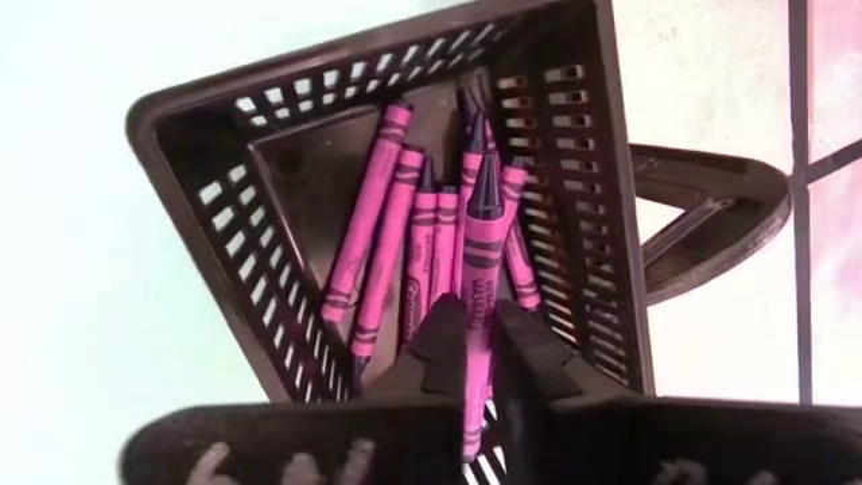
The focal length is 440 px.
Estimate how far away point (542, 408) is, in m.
0.07
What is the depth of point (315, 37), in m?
0.14
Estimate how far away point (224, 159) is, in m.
0.12
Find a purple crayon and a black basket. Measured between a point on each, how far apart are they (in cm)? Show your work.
Purple crayon: at (399, 109), depth ≈ 14.3 cm
Black basket: at (249, 136), depth ≈ 13.5 cm
Difference across the image ≈ 4.7 cm
Depth difference = 14.3 - 13.5 = 0.8 cm
Straight-line distance = √(difference across the image² + depth difference²) = √(4.7² + 0.8²) = 4.8 cm
